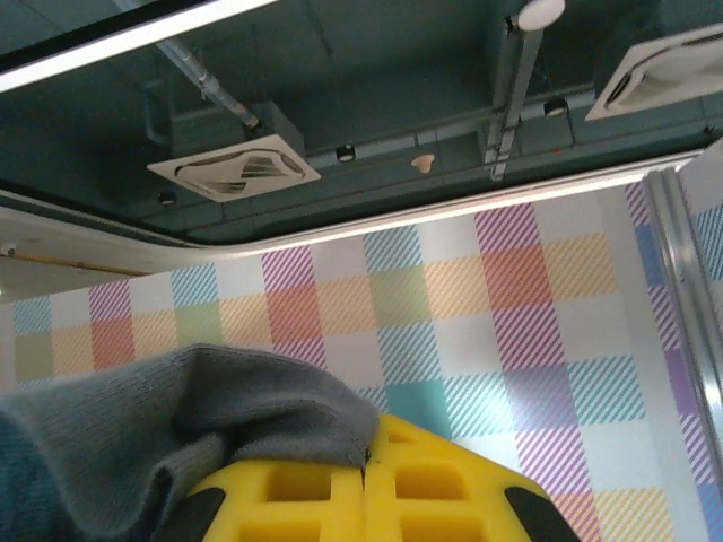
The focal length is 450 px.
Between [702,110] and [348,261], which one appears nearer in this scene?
[348,261]

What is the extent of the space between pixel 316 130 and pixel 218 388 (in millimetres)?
3687

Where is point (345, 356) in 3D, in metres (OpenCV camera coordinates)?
(-0.017, 0.131, 0.695)

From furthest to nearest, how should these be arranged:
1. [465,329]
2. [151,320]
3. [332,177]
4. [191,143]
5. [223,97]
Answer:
[332,177]
[191,143]
[223,97]
[151,320]
[465,329]

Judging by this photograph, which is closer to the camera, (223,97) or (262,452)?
(262,452)

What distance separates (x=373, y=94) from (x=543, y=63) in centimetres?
131.8

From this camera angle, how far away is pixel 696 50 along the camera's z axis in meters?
2.498

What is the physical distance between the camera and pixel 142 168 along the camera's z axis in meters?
3.605

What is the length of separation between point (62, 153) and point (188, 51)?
1.947 meters

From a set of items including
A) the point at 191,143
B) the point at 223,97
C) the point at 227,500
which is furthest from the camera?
the point at 191,143

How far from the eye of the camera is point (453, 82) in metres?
3.461

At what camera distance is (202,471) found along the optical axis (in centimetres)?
7.5

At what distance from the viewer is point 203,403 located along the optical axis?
8.3 centimetres

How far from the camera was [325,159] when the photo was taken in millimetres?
3588

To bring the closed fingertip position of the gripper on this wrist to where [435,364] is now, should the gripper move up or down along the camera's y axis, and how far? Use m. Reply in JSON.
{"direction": "down", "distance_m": 0.102}

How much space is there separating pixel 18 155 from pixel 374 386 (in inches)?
134.61

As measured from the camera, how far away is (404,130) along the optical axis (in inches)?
138.07

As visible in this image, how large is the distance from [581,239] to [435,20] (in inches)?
117.99

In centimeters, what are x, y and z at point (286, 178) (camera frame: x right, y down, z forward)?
(-53.9, -72.2, 342.4)

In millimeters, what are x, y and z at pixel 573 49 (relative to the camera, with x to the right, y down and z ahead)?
(1620, -1668, 3280)

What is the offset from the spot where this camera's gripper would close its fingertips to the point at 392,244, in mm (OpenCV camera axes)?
(55, -79, 602)

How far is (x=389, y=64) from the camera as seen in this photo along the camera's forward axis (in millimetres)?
3478

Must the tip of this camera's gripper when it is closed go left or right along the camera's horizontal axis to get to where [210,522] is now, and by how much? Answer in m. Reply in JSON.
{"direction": "left", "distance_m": 0.020}

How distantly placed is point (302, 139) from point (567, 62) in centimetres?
210.7

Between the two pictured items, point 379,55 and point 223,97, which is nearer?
point 223,97

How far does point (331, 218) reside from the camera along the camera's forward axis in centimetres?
391.2

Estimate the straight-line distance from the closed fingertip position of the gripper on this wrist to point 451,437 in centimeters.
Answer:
60.8
